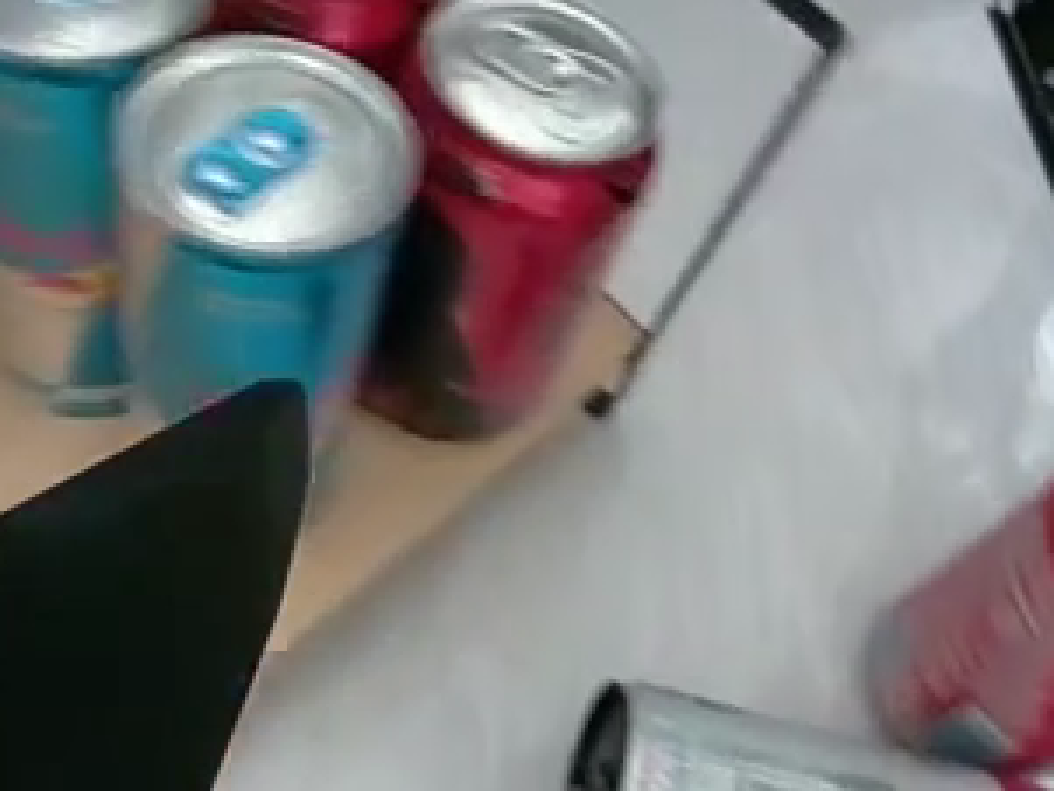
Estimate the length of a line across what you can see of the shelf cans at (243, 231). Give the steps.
Physical span ≈ 4.7 cm
Endpoints: (120, 202), (386, 265)
Span in pixels = √((386 - 120)² + (265 - 202)²) = 273 px
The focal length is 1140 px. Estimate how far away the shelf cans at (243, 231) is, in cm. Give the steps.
Depth = focal length · physical span / span in pixels = 1140 · 4.7 / 273 = 19.6 cm
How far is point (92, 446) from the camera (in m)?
0.289
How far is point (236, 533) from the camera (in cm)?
8.9
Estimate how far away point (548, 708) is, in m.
0.327
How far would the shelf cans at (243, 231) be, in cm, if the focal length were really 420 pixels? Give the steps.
Depth = focal length · physical span / span in pixels = 420 · 4.7 / 273 = 7.2 cm
